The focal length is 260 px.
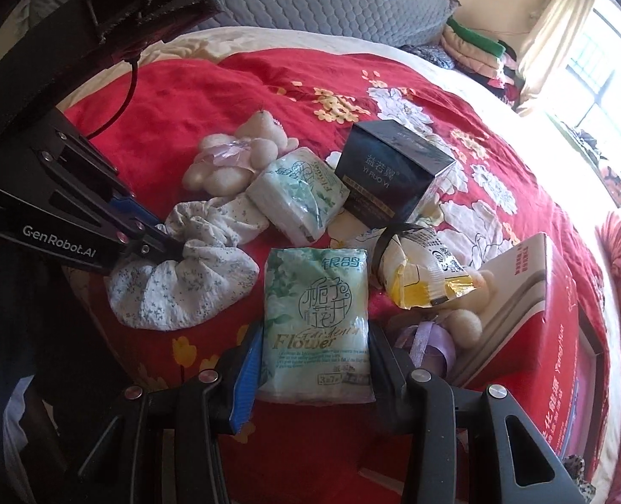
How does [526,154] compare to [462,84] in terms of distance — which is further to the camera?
[462,84]

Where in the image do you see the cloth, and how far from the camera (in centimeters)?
[181, 281], 12.5 centimeters

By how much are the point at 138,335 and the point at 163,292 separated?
0.040 meters

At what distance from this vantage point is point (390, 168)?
0.174 m

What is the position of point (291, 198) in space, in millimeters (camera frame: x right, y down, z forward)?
(-11, -33, 160)

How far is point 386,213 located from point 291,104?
0.188 meters

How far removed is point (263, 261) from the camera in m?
0.160

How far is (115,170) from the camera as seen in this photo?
13.2 centimetres

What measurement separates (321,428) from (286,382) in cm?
5.0

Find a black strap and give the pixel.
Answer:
[388, 234]

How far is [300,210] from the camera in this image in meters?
0.162

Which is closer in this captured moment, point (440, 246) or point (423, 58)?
point (440, 246)

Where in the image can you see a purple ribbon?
(446, 327)

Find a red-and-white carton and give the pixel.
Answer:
[535, 307]

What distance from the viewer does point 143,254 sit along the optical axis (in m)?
0.118

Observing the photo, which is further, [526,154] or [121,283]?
[526,154]

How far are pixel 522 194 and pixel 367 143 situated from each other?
1.297ft

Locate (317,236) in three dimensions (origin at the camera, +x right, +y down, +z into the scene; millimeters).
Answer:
(4, -10, 166)

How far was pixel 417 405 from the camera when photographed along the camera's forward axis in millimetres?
64

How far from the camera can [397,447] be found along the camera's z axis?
0.097 m

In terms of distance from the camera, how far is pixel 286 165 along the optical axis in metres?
0.167

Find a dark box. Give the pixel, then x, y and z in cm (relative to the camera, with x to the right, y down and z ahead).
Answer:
(390, 171), at (5.7, -5.8, 17.5)
